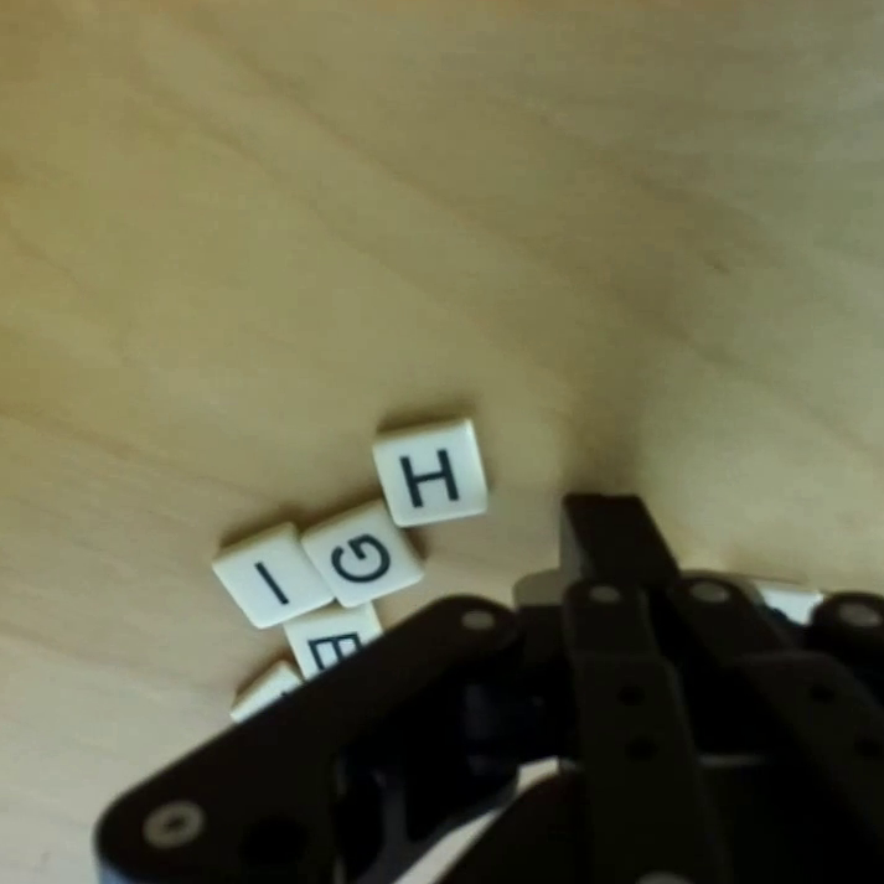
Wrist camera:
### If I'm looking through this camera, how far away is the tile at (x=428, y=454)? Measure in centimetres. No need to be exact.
Approximately 16 centimetres

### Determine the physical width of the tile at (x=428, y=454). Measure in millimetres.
Approximately 19 millimetres

